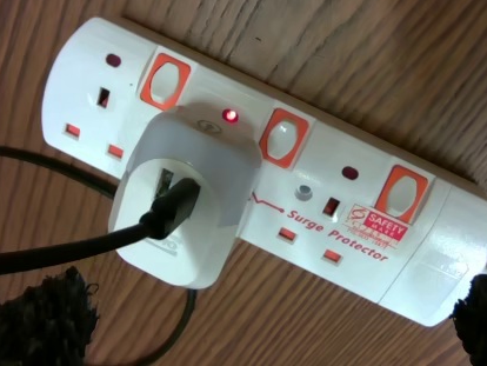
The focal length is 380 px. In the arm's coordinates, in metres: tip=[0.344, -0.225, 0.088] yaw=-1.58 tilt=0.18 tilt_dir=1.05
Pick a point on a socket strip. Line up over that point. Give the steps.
Socket strip: pixel (361, 213)
Spot straight below the gripper: (309, 183)
Offset right in the image ≈ 0.021 m
Offset up in the image ≈ -0.011 m
Image right, in the arm's axes = (cos(yaw), sin(yaw)) = (cos(-1.58), sin(-1.58)) = (-0.009, -1.000)
Image up, in the arm's axes = (-sin(yaw), cos(yaw)) = (1.000, -0.009)
Move = offset right × image right + offset up × image up = 0.021 × (-0.009, -1.000) + (-0.011) × (1.000, -0.009) = (-0.011, -0.021) m
Target = tip + move = (0.344, -0.225) + (-0.011, -0.021) = (0.333, -0.246) m
Distance to move = √((-0.011)² + (-0.021)²) = 0.024 m
Lined up before the move (within 0.02 m)? 0.024 ≥ 0.02, so no
